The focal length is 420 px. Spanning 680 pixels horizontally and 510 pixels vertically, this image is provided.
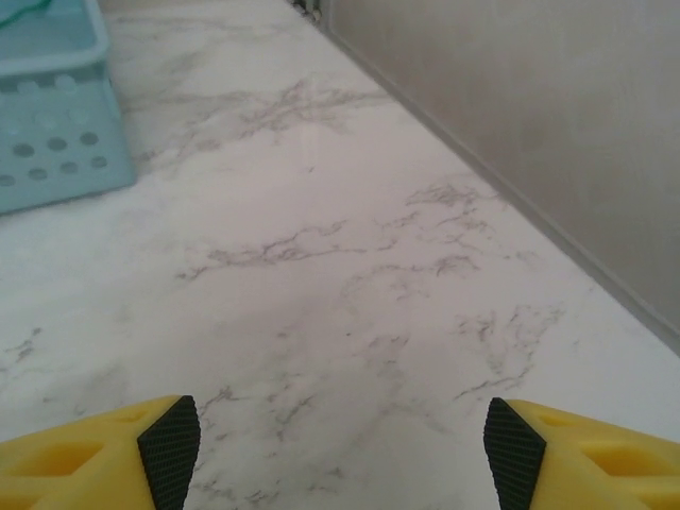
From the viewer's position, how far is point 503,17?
304 mm

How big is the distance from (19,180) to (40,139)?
0.028 m

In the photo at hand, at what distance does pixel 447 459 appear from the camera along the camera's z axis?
0.166m

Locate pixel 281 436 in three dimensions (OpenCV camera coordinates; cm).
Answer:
(-2.4, 7.1, 16.7)

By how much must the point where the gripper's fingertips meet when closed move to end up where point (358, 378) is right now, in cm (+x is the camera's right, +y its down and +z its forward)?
(0.8, 1.8, 9.2)

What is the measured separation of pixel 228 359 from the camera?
18.6 centimetres

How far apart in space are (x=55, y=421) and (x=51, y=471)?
0.391ft

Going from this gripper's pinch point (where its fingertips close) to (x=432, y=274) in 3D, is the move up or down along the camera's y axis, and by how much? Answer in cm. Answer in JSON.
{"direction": "up", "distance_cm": 2.7}

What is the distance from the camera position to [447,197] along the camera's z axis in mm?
268

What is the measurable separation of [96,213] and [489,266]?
0.223m

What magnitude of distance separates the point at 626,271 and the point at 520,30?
0.183 meters

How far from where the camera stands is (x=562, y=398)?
187 mm

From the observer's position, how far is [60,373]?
17.6 cm

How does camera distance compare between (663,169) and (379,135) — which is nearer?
(663,169)

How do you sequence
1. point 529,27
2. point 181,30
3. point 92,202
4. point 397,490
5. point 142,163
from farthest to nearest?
point 181,30
point 529,27
point 142,163
point 92,202
point 397,490

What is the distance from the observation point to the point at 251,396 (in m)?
0.176

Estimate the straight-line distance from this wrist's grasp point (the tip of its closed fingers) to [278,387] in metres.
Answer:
0.093

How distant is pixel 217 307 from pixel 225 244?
1.58 inches

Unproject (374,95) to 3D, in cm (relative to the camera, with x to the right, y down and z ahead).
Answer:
(2.8, -13.3, 34.1)

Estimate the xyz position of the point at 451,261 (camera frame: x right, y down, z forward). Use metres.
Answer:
(0.062, 0.002, 0.233)

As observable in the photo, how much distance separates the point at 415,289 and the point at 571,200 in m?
0.161

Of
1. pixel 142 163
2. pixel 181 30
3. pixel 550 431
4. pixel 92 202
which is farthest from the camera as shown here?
pixel 181 30

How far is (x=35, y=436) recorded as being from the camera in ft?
0.237

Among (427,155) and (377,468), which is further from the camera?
(427,155)

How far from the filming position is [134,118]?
0.295 meters

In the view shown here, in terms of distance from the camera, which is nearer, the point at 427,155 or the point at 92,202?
the point at 92,202

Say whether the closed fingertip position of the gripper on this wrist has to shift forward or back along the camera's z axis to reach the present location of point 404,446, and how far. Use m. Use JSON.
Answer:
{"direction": "forward", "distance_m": 0.075}
